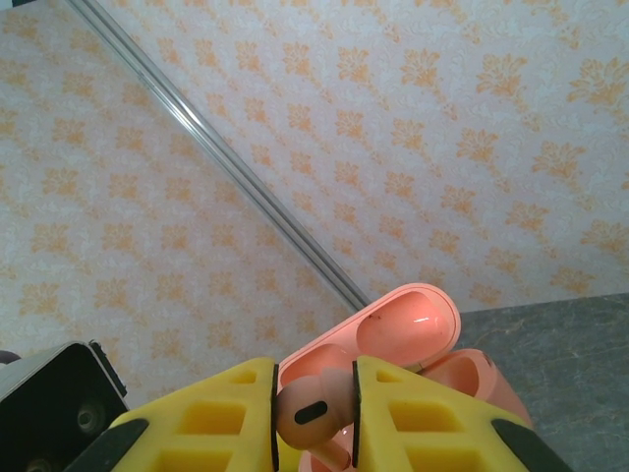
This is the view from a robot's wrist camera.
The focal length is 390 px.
- Find the depth of the spot at x=263, y=334. Report lengths in mm.
- 747 millimetres
- Determine whether the spot at x=561, y=385 is positioned at a distance of less than 700 millimetres from the camera.
- Yes
- quick check: the spot at x=525, y=84 or the spot at x=428, y=92 closer to cam?
- The spot at x=525, y=84
- Is it the spot at x=354, y=61 or the spot at x=569, y=66 that's farther from the camera?
- The spot at x=354, y=61
- Looking at this photo, what's the depth of the spot at x=594, y=245 (mm)?
- 502 millimetres
- how far between the spot at x=263, y=334 and the spot at x=569, y=66
Report lengths in mm.
- 629 millimetres
